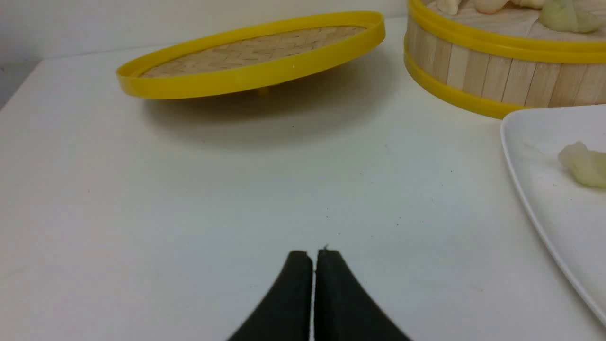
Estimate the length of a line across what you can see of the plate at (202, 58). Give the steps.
Physical size ≈ 23.0 cm
Edge pixels: (121, 87), (384, 28)
Size in the image = √((384 - 121)² + (87 - 28)²) = 270 px
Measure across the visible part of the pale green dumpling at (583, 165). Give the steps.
Physical size ≈ 2.4 cm
Edge pixels: (577, 181), (591, 150)
Size in the image = √((591 - 577)² + (181 - 150)²) = 34 px
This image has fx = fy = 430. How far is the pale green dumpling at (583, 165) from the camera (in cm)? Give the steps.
Distance from the camera = focal length × physical size / size in the image = 430 × 2.4 / 34 = 30.4 cm
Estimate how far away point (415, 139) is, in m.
0.368
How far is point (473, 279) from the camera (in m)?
0.262
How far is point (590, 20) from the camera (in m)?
0.340
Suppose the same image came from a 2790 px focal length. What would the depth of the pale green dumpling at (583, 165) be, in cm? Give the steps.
Distance from the camera = focal length × physical size / size in the image = 2790 × 2.4 / 34 = 196.9 cm
